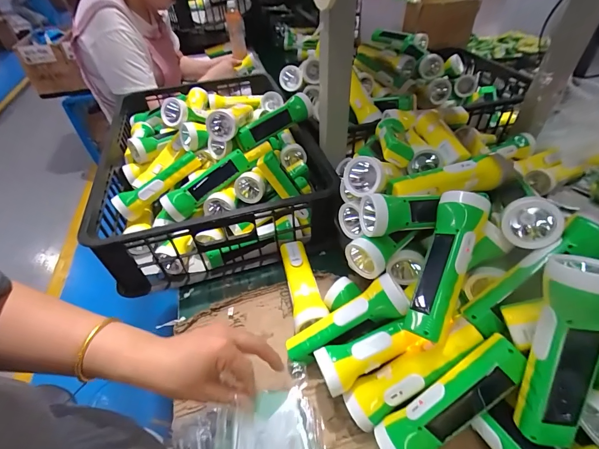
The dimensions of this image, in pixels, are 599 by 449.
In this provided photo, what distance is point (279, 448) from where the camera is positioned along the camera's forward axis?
0.331m

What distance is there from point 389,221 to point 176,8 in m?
1.195

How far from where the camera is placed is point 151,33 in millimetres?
895

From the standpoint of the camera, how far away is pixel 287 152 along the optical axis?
25.13 inches

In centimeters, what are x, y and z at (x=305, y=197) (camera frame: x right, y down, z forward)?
(0.9, -4.1, 48.5)

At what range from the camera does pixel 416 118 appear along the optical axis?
0.620m

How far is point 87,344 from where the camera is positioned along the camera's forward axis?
0.293 metres

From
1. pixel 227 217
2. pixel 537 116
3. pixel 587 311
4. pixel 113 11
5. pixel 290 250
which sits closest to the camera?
pixel 587 311

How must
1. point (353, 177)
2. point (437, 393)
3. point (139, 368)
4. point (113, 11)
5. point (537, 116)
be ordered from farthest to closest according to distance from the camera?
point (113, 11)
point (537, 116)
point (353, 177)
point (437, 393)
point (139, 368)

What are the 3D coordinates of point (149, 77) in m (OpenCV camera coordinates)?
(-0.409, -0.399, 0.851)

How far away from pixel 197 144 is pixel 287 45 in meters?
0.934

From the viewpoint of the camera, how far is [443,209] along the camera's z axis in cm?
37.1

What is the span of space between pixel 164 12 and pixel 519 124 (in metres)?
1.018

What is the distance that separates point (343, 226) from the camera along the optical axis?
17.80 inches

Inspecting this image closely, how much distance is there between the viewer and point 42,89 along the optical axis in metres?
1.509

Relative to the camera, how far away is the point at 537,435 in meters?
0.281

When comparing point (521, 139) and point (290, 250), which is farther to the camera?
point (521, 139)

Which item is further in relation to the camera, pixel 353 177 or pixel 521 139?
pixel 521 139

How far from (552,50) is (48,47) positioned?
181.8 centimetres

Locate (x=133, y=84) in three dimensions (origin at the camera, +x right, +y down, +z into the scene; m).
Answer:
(-0.445, -0.377, 0.841)

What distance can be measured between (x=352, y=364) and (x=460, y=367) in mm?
111

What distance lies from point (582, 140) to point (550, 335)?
2.110 ft

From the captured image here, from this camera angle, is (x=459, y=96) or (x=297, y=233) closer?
(x=297, y=233)
